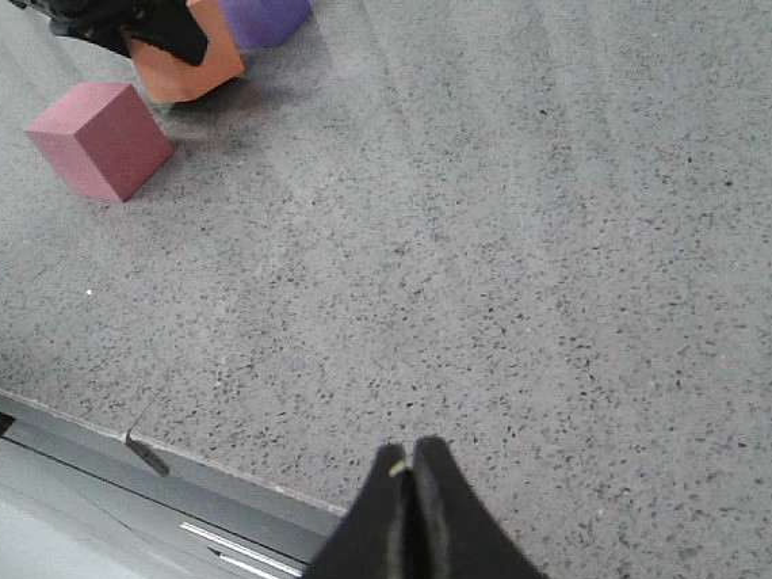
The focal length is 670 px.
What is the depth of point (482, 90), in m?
0.450
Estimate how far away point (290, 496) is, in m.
0.283
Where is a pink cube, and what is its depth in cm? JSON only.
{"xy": [98, 136], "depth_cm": 45.0}
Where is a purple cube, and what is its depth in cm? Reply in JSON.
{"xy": [260, 23], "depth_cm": 57.9}
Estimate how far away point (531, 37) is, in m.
0.477
